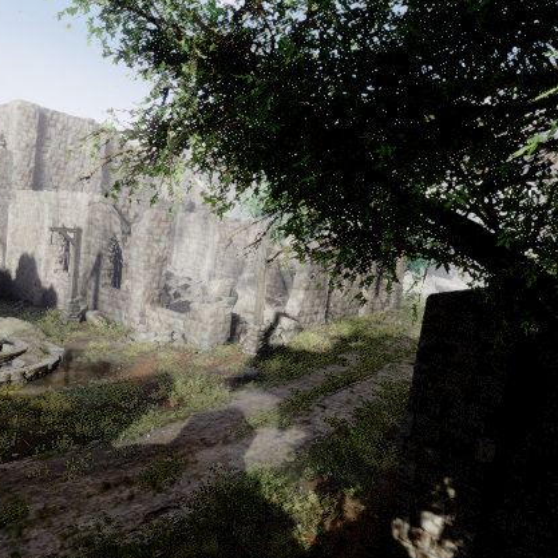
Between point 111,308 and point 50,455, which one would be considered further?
point 111,308

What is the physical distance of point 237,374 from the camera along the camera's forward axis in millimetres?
15473

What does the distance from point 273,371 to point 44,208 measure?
19.2 metres

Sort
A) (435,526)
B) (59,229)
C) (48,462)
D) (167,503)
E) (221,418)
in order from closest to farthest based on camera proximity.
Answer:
1. (435,526)
2. (167,503)
3. (48,462)
4. (221,418)
5. (59,229)

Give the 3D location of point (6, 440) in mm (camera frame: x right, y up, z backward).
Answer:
(-6043, -3578, -9573)

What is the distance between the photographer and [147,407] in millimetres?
11851

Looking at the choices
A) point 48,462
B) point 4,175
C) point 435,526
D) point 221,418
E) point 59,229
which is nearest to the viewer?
point 435,526

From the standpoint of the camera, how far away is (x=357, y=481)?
31.8ft

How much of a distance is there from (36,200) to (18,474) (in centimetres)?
2348

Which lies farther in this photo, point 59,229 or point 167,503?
point 59,229

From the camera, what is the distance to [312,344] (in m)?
20.6

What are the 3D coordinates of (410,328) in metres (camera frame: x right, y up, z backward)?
(7.95, -3.01, -26.11)

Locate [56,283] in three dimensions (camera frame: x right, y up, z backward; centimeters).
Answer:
(-1350, -24, -2601)

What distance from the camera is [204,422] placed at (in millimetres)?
11324

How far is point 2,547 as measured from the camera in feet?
22.2

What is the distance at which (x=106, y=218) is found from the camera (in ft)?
74.6

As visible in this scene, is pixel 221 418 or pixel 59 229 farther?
pixel 59 229

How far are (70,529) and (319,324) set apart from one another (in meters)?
19.0

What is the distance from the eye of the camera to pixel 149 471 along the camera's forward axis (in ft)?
29.9

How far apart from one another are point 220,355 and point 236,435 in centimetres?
677

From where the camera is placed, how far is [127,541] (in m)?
7.13

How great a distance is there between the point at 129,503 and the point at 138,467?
119 centimetres

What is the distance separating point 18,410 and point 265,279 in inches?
381
